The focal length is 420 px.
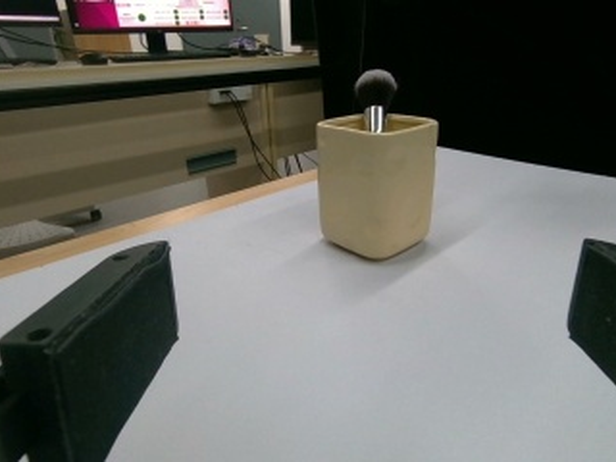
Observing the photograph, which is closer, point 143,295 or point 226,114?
point 143,295

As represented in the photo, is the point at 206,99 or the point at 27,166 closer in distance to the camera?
the point at 27,166

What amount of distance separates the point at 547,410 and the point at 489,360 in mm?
41

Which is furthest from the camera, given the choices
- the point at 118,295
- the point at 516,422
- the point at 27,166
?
the point at 27,166

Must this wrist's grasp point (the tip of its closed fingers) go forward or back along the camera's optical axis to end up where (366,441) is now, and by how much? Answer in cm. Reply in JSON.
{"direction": "forward", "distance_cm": 8.2}

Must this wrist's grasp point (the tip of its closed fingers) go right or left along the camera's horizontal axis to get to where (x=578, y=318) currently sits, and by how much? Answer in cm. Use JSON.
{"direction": "right", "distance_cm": 4.3}

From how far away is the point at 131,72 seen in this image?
47.72 inches

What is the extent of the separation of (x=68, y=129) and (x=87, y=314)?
1.419 metres

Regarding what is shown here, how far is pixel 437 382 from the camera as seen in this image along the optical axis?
8.91 inches

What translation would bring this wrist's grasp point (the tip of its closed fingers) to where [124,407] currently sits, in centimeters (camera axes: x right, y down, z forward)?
(-4.7, 2.4, -3.7)

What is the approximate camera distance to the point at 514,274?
12.77 inches

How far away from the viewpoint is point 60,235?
1694mm

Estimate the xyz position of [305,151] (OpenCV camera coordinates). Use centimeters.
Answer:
(-1.0, -36.1, 189.1)

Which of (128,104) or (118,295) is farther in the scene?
(128,104)

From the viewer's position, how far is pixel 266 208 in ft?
1.589

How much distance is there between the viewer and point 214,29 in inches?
69.88

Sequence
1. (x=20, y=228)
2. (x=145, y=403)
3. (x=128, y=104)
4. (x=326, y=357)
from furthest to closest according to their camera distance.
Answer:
(x=20, y=228) > (x=128, y=104) > (x=326, y=357) > (x=145, y=403)

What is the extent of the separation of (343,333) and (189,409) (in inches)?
4.01

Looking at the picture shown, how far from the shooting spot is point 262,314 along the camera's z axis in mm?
294

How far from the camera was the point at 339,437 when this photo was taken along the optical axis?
0.198 meters

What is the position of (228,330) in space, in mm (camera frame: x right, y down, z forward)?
(-53, 66, 280)

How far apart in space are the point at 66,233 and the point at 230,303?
5.510 ft

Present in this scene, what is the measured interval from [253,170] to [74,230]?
88.7cm

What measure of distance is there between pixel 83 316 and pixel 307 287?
26.1 cm

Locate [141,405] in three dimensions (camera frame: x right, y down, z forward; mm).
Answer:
(-88, 92, 224)

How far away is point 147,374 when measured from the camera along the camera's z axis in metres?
0.084

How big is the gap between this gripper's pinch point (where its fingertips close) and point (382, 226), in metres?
0.227
